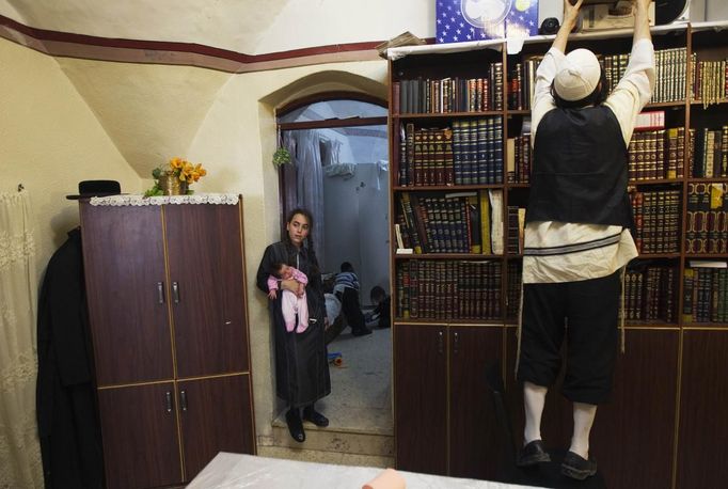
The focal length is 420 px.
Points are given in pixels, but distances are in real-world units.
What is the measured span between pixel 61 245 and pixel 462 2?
255cm

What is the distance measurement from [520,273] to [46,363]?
8.14ft

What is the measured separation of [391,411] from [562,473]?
1404 mm

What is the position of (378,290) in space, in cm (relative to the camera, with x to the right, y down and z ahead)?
(18, 58, 526)

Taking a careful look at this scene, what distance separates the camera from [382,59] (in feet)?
7.78

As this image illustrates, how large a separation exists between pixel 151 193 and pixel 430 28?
5.80ft

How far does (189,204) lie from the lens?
2242mm

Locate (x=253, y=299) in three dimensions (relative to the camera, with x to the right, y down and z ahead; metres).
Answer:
(-0.71, 0.35, 2.69)

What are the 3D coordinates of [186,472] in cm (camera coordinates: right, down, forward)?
(-100, 128, 235)

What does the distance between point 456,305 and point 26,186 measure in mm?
2327

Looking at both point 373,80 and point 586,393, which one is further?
point 373,80

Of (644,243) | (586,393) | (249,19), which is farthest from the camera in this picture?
(249,19)

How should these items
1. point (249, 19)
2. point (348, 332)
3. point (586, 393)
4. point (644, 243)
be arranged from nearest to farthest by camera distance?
point (586, 393), point (644, 243), point (249, 19), point (348, 332)

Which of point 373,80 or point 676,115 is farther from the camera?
point 373,80

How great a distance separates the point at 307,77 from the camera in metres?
2.50

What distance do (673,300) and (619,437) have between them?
2.32 ft

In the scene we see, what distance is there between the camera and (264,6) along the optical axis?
7.75 feet

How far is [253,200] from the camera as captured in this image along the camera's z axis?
263 centimetres

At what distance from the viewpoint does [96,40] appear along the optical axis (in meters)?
2.25

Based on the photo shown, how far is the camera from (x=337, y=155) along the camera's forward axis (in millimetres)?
5559

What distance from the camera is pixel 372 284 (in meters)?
5.61

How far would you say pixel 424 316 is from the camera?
2256mm

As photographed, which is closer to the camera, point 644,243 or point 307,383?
point 644,243
